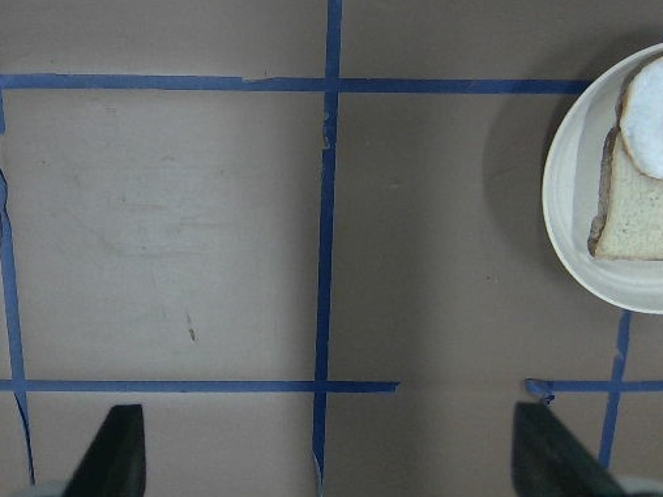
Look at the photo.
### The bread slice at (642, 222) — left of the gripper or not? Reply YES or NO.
NO

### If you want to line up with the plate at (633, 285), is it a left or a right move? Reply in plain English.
With the gripper as reference, the plate at (633, 285) sits to the right.

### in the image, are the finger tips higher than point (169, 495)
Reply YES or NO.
YES.

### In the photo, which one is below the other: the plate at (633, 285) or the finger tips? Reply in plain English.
The finger tips appear below the plate at (633, 285) in the photo.

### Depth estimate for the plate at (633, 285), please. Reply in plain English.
In camera coordinates, the plate at (633, 285) has a depth of 0.459 metres.

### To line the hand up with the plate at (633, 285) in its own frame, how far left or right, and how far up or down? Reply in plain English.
The in-plane displacement from the gripper axis to the plate at (633, 285) amounts to 0.257 metres right and 0.039 metres down.

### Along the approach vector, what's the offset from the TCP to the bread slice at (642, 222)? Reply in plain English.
Depth-wise, along the approach, the bread slice at (642, 222) lies in front of the fingers by 0.285 metres.

